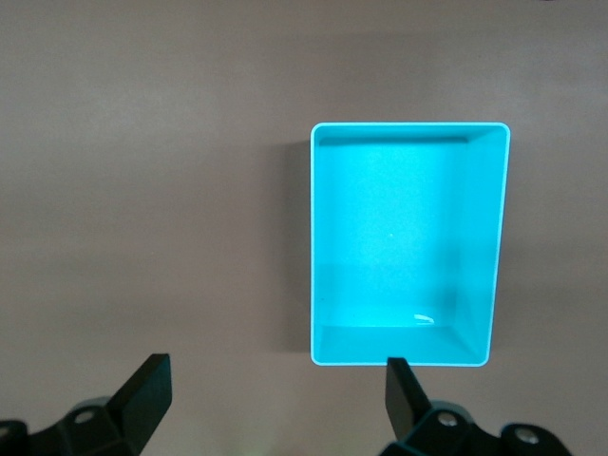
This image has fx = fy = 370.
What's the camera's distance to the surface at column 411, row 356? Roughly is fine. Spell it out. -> fifty centimetres
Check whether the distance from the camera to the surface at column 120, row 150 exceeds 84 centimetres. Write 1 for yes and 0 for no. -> 0
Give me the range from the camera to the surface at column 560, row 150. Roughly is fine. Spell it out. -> fifty-three centimetres
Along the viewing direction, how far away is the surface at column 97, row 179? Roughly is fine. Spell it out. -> fifty-six centimetres
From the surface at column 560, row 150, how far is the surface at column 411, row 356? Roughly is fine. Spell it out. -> thirty-seven centimetres
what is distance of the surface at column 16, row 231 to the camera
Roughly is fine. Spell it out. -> fifty-eight centimetres
